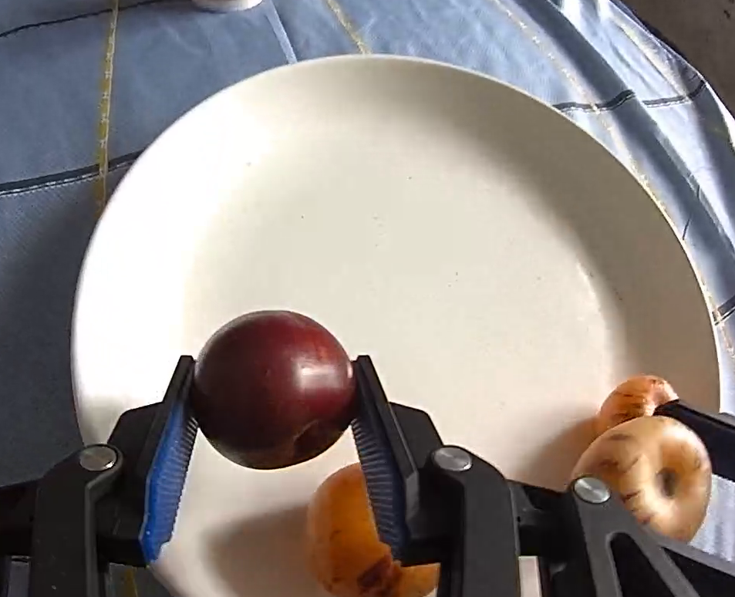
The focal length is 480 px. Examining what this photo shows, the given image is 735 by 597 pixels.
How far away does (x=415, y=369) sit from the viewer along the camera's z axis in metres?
0.175

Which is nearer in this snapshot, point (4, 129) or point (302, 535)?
point (302, 535)

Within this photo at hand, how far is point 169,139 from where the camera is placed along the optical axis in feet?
0.522

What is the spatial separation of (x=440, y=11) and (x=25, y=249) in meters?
0.326

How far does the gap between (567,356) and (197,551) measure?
0.519ft

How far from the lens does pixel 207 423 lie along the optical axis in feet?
0.329

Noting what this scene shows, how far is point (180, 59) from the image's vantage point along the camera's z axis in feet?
0.779

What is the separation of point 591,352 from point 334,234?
125 mm

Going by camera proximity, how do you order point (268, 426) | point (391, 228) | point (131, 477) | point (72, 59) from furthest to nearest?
point (72, 59), point (391, 228), point (268, 426), point (131, 477)

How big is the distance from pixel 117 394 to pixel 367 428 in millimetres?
74

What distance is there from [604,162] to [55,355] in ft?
0.865

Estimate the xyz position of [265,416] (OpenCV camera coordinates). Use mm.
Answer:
(-21, 25, 97)

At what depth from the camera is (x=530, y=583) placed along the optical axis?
140 mm

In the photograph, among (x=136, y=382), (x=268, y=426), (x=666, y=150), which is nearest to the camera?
(x=268, y=426)

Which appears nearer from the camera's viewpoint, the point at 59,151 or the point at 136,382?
the point at 136,382

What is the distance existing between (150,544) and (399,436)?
0.051m

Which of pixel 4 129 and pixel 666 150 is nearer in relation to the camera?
pixel 4 129

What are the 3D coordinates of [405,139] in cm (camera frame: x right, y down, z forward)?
(2.0, -7.6, 22.0)

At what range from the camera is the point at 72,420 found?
0.141 m

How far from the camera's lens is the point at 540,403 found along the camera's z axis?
178 millimetres

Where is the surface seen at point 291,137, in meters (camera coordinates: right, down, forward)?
(-0.032, -0.070, 0.198)

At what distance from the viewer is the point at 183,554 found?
105 mm

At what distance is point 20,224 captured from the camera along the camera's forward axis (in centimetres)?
16.9
